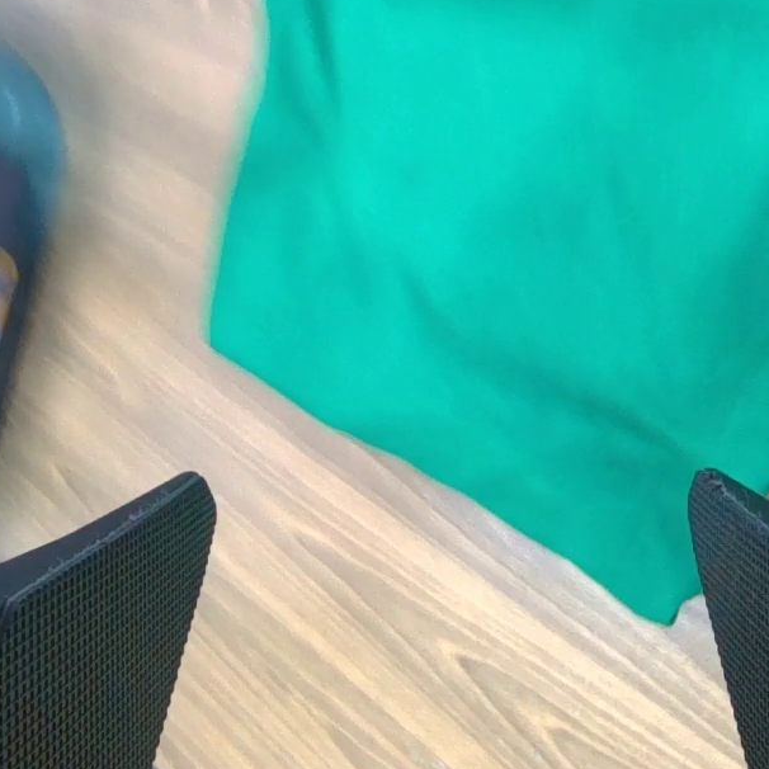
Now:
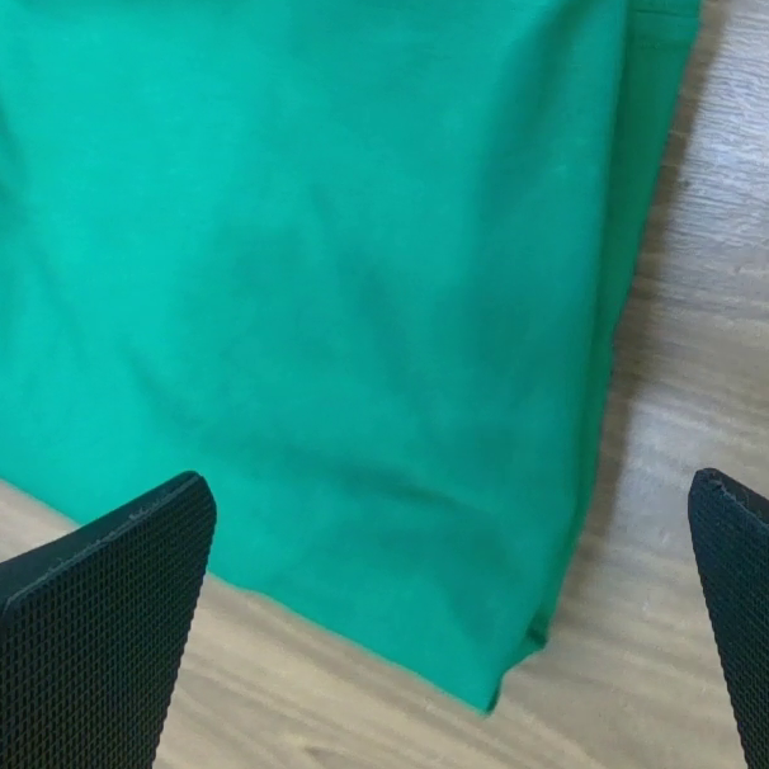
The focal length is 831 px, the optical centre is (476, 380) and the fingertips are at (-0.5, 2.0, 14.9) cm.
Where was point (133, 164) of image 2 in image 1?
[449, 129]
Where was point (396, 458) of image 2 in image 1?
[629, 397]
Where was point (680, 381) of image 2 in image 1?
out of view
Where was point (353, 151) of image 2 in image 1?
[658, 139]
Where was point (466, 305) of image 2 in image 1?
[730, 274]
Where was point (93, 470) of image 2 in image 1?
[345, 369]
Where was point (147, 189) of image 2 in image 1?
[456, 150]
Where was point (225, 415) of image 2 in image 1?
[484, 335]
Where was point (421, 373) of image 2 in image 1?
[672, 328]
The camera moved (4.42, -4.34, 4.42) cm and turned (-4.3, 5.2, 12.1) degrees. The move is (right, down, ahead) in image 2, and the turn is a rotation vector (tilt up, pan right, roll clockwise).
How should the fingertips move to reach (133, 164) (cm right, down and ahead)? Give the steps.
In image 1: (449, 129)
Lens distortion: small
Corrected for the turn = (449, 129) rotated by (4.3, -5.2, -12.1) degrees = (311, 77)
Parallax in x = 311 - 133 = 178 px
Pixels from centre = 311 - 476 = -165 px
Depth = (focal length × move right - pixels from centre × move ahead) / parallax = (831 × 4.42 - (-165) × 4.42) / 178 = (3673.02 - (-729.3)) / 178 = 4402.32 / 178 = 24.7 cm
Right of the camera = (x - centre x) × depth / focal length = (133 - 476) × 24.7 / 831 = -10.2 cm
Down from the camera = (y - centre y) × depth / focal length = (164 - 380) × 24.7 / 831 = -6.4 cm
From the fingertips = (right, down, depth) - fingertips = (-10.2, -6.4, 24.7) - (-0.5, 2.0, 14.9) = (-9.7, -8.4, 9.8) cm
Between the fingers? no
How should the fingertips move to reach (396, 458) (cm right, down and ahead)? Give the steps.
In image 1: (629, 397)
Lens distortion: small
Corrected for the turn = (629, 397) rotated by (4.3, -5.2, -12.1) degrees = (547, 311)
Parallax in x = 547 - 396 = 151 px
Pixels from centre = 547 - 476 = 71 px
Depth = (focal length × move right - pixels from centre × move ahead) / parallax = (831 × 4.42 - 71 × 4.42) / 151 = (3673.02 - 313.82) / 151 = 3359.2 / 151 = 22.2 cm
Right of the camera = (x - centre x) × depth / focal length = (396 - 476) × 22.2 / 831 = -2.1 cm
Down from the camera = (y - centre y) × depth / focal length = (458 - 380) × 22.2 / 831 = 2.1 cm
From the fingertips = (right, down, depth) - fingertips = (-2.1, 2.1, 22.2) - (-0.5, 2.0, 14.9) = (-1.6, 0.1, 7.3) cm
Between the fingers? no
